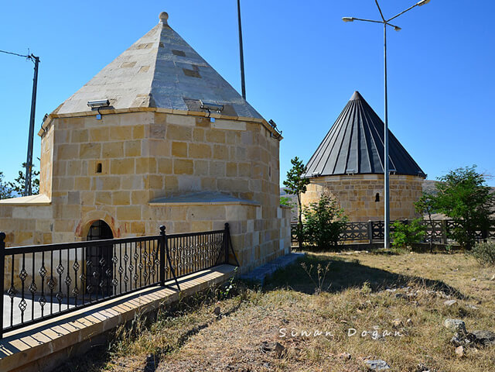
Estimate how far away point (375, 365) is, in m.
3.846
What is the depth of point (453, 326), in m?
4.891
